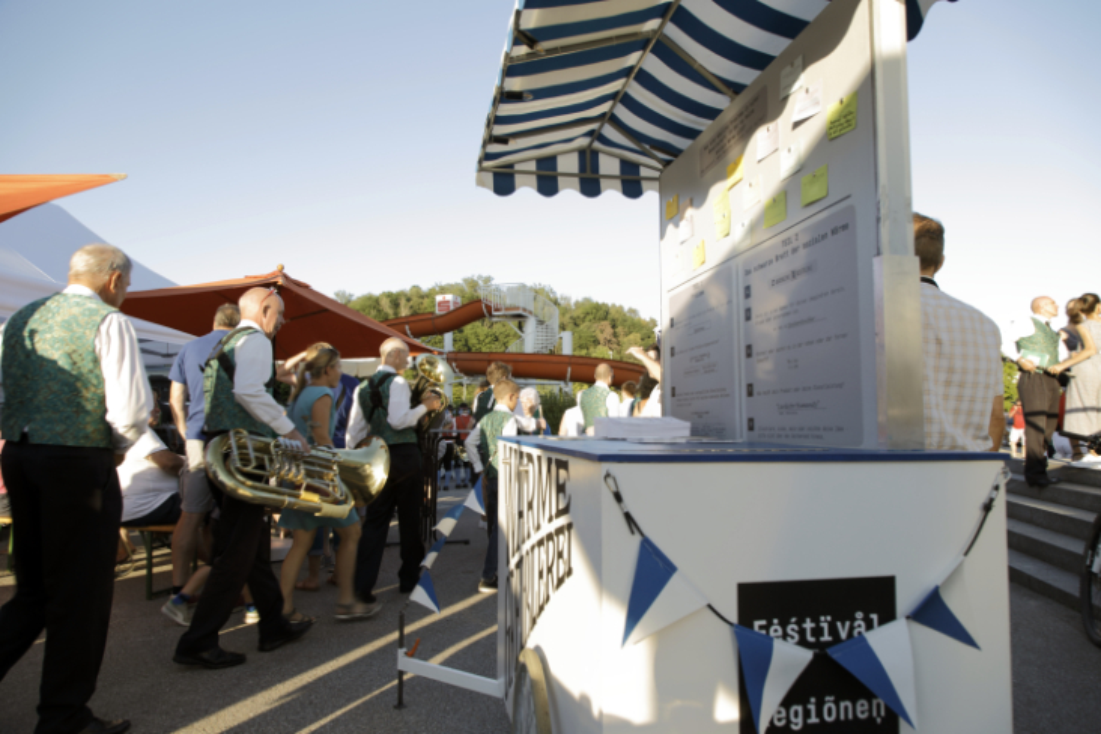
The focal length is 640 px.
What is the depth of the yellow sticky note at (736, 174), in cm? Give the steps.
Edge pixels: (741, 154), (729, 190)
True span ≈ 18.2 cm
Apparent span = √((741 − 729)² + (190 − 154)²) = 38 px
Distance from the camera = focal length × true span / apparent span = 640 × 18.2 / 38 = 306.5 cm
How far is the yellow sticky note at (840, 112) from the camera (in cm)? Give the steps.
Edge pixels: (857, 92), (828, 139)
True span ≈ 19.5 cm
Apparent span = √((857 − 828)² + (139 − 92)²) = 55 px
Distance from the camera = focal length × true span / apparent span = 640 × 19.5 / 55 = 226.9 cm
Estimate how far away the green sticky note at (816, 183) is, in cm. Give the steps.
Edge pixels: (826, 165), (801, 206)
True span ≈ 18.0 cm
Apparent span = √((826 − 801)² + (206 − 165)²) = 48 px
Distance from the camera = focal length × true span / apparent span = 640 × 18.0 / 48 = 240.0 cm
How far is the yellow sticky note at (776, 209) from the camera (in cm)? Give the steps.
Edge pixels: (784, 190), (763, 227)
True span ≈ 17.9 cm
Apparent span = √((784 − 763)² + (227 − 190)²) = 43 px
Distance from the camera = focal length × true span / apparent span = 640 × 17.9 / 43 = 266.4 cm
